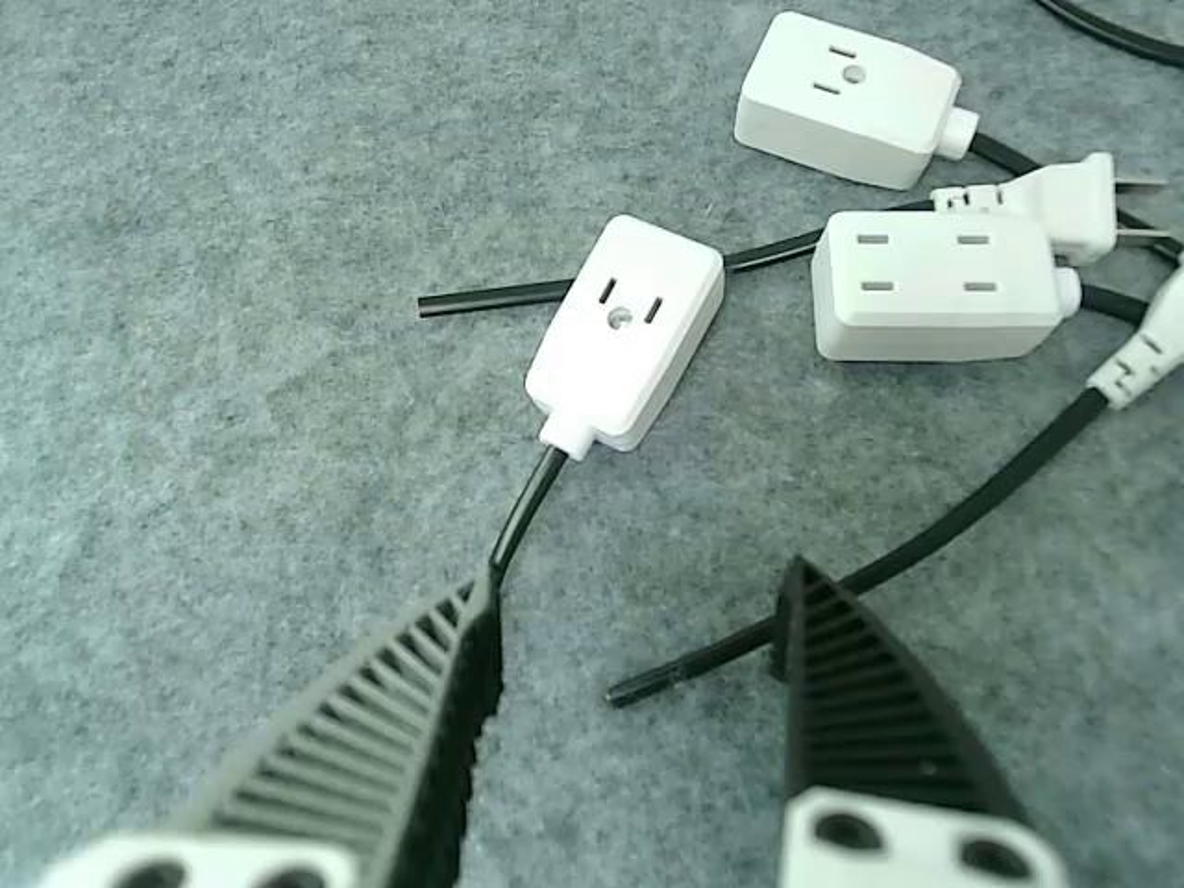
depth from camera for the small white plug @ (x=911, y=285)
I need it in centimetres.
18.3 cm
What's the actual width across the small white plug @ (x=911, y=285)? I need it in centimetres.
3.2 cm
